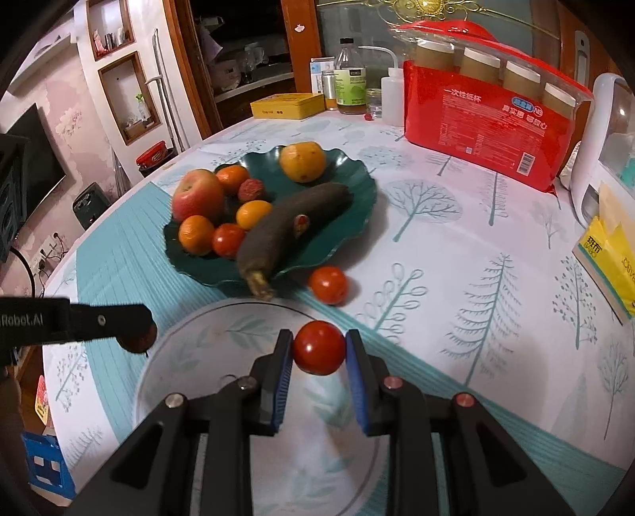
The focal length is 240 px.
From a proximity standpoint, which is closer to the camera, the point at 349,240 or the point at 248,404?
the point at 248,404

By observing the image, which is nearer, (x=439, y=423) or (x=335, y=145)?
(x=439, y=423)

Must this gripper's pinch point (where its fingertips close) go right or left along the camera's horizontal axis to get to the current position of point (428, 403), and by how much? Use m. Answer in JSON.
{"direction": "right", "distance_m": 0.038}

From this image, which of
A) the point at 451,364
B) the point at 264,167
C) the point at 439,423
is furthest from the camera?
the point at 264,167

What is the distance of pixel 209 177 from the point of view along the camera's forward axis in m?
0.228

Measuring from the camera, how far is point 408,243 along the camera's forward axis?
0.218 meters

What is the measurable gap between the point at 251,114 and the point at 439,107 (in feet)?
4.454

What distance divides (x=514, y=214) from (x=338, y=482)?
0.339m

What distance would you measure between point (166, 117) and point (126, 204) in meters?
1.161

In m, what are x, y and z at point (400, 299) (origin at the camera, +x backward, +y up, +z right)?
(-0.183, -0.021, 0.064)

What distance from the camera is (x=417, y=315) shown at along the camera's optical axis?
0.173 m

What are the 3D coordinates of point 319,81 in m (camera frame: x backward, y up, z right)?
(-0.497, 0.508, 0.002)

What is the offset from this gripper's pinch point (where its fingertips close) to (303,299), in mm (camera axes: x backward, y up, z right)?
(-65, 16, -13)

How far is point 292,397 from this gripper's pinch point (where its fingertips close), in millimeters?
53

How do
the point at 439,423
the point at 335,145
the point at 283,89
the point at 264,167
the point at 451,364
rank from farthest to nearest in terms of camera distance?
the point at 283,89
the point at 335,145
the point at 264,167
the point at 451,364
the point at 439,423

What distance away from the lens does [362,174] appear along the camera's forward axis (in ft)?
0.841

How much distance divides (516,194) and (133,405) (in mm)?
524

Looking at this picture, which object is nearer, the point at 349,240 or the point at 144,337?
the point at 144,337

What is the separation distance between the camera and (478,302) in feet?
0.561

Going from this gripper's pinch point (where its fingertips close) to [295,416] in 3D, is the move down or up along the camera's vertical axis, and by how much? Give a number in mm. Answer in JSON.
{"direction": "down", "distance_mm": 57}

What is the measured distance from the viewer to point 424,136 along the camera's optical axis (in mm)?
325

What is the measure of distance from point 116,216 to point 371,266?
18.82 inches

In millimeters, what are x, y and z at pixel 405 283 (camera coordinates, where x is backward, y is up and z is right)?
(-192, -8, 72)

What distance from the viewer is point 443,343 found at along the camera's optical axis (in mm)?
156

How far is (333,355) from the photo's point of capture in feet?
0.362

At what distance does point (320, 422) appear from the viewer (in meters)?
0.136

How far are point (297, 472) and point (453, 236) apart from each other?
244 mm
